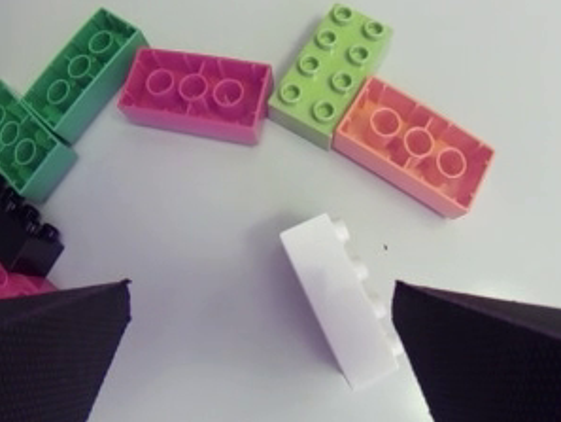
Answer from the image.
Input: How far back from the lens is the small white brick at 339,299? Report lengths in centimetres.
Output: Its depth is about 14.8cm.
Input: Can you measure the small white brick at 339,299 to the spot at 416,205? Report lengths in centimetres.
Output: Around 6.3cm.
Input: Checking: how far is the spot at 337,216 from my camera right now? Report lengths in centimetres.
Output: Somewhere near 18.5cm.
